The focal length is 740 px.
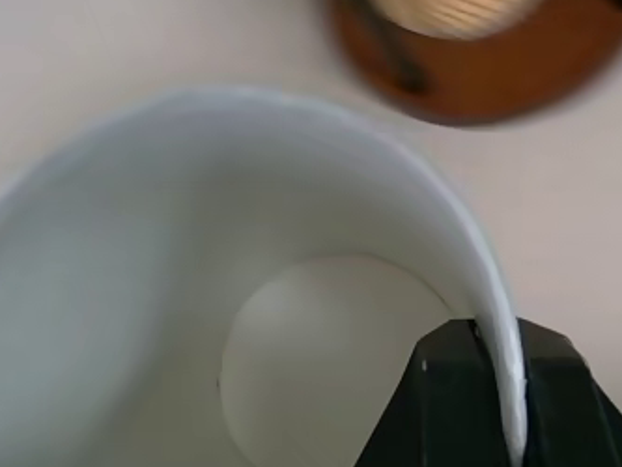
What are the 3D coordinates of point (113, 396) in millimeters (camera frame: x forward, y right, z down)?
(111, -29, 24)

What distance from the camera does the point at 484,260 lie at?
7.1 cm

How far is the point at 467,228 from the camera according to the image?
7.4 centimetres

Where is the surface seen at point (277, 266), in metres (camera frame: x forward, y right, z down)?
(0.137, -0.006, 0.006)

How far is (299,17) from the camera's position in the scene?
0.252m

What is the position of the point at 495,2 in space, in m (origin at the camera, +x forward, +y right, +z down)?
(0.206, 0.052, -0.065)

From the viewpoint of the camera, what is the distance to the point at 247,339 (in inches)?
5.57

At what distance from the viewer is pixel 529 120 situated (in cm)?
22.1

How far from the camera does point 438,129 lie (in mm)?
230

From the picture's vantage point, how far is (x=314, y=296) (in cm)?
13.9

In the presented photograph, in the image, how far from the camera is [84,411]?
10.3 centimetres

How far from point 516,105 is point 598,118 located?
0.025m

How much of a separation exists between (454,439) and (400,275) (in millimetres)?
76

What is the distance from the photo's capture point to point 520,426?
2.54 inches
